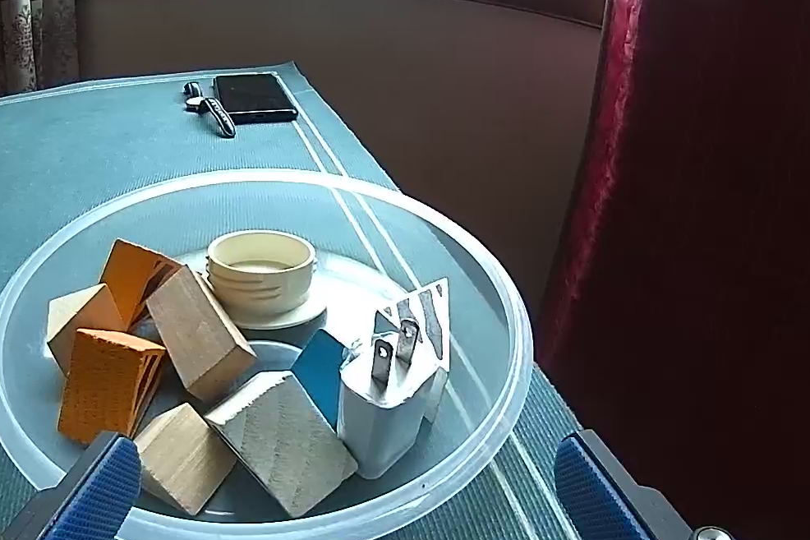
If a detector's box for the cream cup landed squarely on the orange block near (112, 382), is the box displaced to the right or left of where it belongs?
Left

Using a camera frame where z increases straight out from the lens, is the z value of the black phone larger than that of the cream cup?
Yes

Using a heat-style depth colormap where near is light and far is dark, would the orange block near (112, 382) or the black phone be the lighter patch? Answer the orange block near (112, 382) or the black phone.
The orange block

If a robot sorting these two by position mixed up its rule and ordered them right-to-left instead of left-to-right, which comes first, the orange block near (112, 382) or the cream cup?
The cream cup

With sorted(objs, key=lambda o: -o.x), would the black phone appear after or before a detection at the image's centre column?
After

